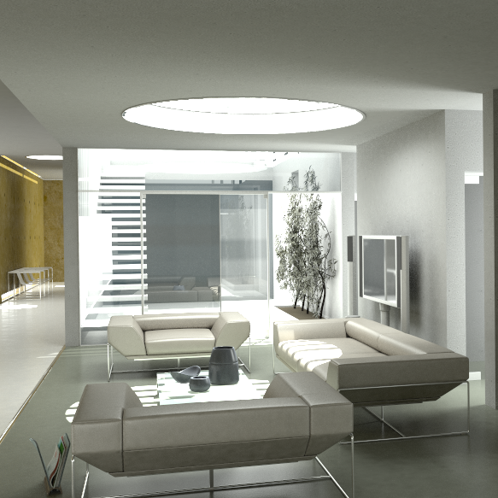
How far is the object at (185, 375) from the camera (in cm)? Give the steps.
Endpoints: (172, 378), (200, 370)
Real span ≈ 25.8 cm
Span in pixels = √((200 - 172)² + (378 - 370)²) = 29 px
Focal length ≈ 760 px
Depth = focal length × real span / span in pixels = 760 × 25.8 / 29 = 676.1 cm
